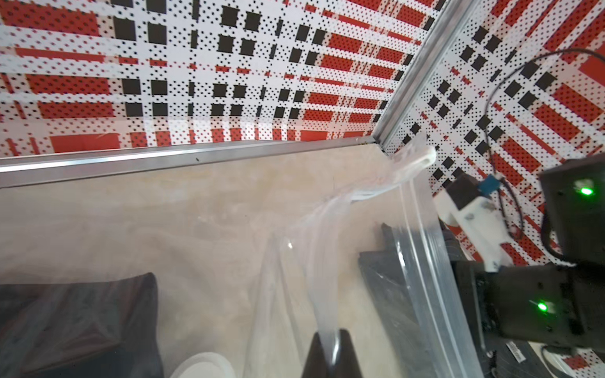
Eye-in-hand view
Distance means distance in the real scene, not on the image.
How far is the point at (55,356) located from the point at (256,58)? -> Around 372 mm.
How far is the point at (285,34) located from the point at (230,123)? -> Around 163 mm.
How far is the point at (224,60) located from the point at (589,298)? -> Around 445 mm.
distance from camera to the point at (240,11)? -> Around 345 mm.
